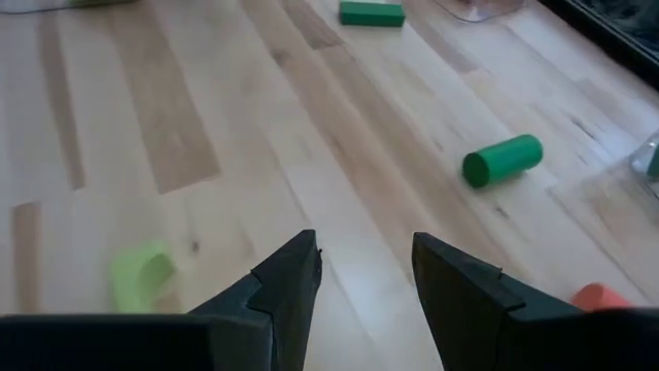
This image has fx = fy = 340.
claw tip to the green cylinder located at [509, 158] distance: 20.5cm
